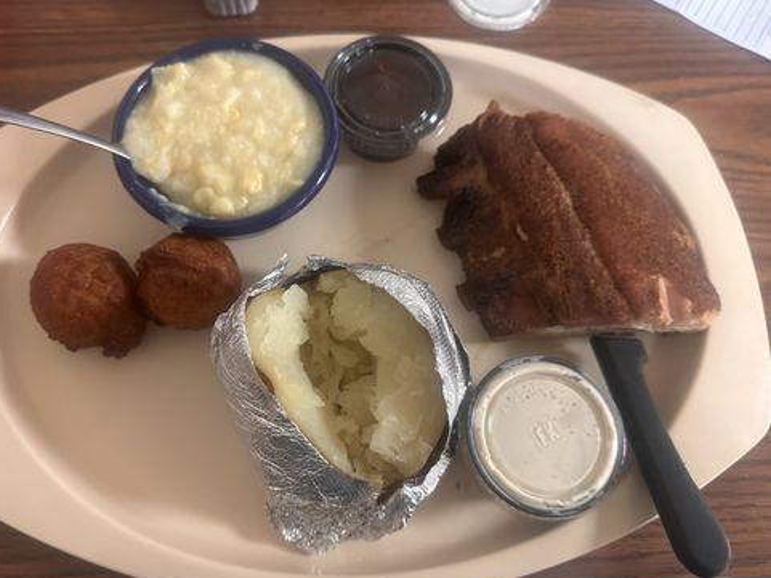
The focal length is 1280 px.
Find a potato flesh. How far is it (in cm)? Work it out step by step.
Position in the image: (351, 373)
Opposite edges: (279, 289), (423, 465)
Apparent size = √((423 − 279)² + (465 − 289)²) = 227 px
True size ≈ 9.0 cm
Depth = focal length × true size ÷ apparent size = 1280 × 9.0 ÷ 227 = 50.7 cm
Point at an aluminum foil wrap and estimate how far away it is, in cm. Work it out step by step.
Position in the image: (295, 458)
Opposite edges: (327, 548), (340, 263)
Apparent size = √((340 − 327)² + (548 − 263)²) = 285 px
True size ≈ 11.1 cm
Depth = focal length × true size ÷ apparent size = 1280 × 11.1 ÷ 285 = 49.9 cm
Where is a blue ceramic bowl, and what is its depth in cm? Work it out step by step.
Position in the image: (244, 223)
Opposite edges: (130, 192), (331, 100)
Apparent size = √((331 − 130)² + (192 − 100)²) = 221 px
True size ≈ 9.2 cm
Depth = focal length × true size ÷ apparent size = 1280 × 9.2 ÷ 221 = 53.3 cm
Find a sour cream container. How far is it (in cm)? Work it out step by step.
Position in the image: (544, 437)
Opposite edges: (483, 380), (603, 493)
Apparent size = √((603 − 483)² + (493 − 380)²) = 165 px
True size ≈ 6.7 cm
Depth = focal length × true size ÷ apparent size = 1280 × 6.7 ÷ 165 = 52.0 cm
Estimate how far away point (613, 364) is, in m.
0.54
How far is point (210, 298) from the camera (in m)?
0.54
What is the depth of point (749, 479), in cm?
54.8
